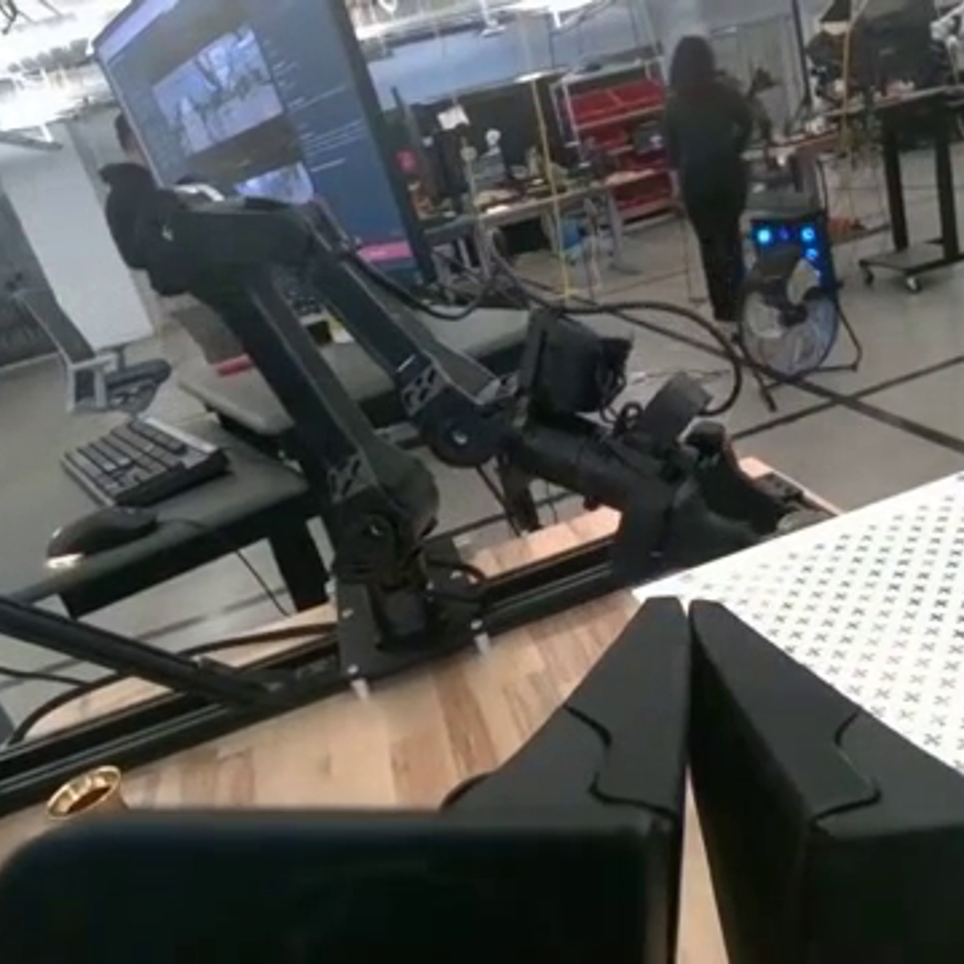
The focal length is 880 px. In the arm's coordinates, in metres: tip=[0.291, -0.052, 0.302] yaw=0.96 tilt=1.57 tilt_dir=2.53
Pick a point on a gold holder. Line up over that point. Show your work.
Gold holder: pixel (100, 785)
Spot straight below the gripper: below the picture
Error right in the picture ≈ -0.293 m
Error up in the picture ≈ 0.234 m
Picture right, in the arm's axes = (cos(yaw), sin(yaw)) = (cos(0.96), sin(0.96)) = (0.574, 0.819)
Picture up, in the arm's axes = (-sin(yaw), cos(yaw)) = (-0.819, 0.574)
Move = error right × picture right + error up × picture up = -0.293 × (0.574, 0.819) + 0.234 × (-0.819, 0.574) = (-0.360, -0.106) m
New position = tip + move = (0.291, -0.052) + (-0.360, -0.106) = (-0.069, -0.158) m
Length of the move = √((-0.360)² + (-0.106)²) = 0.375 m
Already lined up (within 0.02 m)? 0.375 ≥ 0.02, so no
